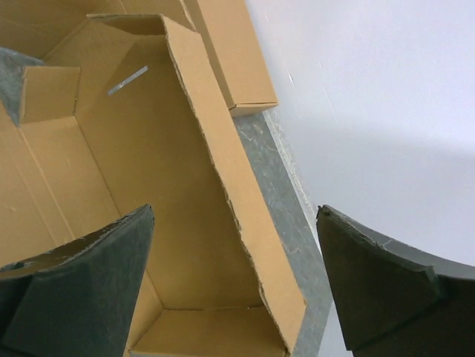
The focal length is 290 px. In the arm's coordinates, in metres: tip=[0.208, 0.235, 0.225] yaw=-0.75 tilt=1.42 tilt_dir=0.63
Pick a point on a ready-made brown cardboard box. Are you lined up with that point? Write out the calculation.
Ready-made brown cardboard box: pixel (98, 149)
Spot straight below the gripper: (53, 258)
Gap right in the image ≈ 0.011 m
Gap up in the image ≈ 0.118 m
Image right, in the arm's axes = (cos(yaw), sin(yaw)) = (cos(-0.75), sin(-0.75)) = (0.732, -0.682)
Image up, in the arm's axes = (-sin(yaw), cos(yaw)) = (0.682, 0.732)
Move = gap right × image right + gap up × image up = 0.011 × (0.732, -0.682) + 0.118 × (0.682, 0.732) = (0.089, 0.079) m
Goal = tip + move = (0.208, 0.235) + (0.089, 0.079) = (0.297, 0.314) m
Distance to move = √(0.089² + 0.079²) = 0.119 m
Lined up (within 0.02 m)? 0.119 ≥ 0.02, so no
